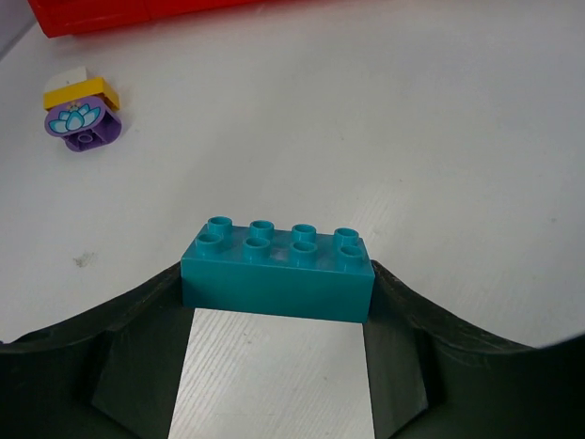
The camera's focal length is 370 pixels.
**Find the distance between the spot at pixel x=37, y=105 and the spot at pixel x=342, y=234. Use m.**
0.424

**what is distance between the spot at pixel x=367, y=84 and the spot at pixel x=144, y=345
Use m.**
0.344

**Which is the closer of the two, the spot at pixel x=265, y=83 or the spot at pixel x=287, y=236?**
spot at pixel x=287, y=236

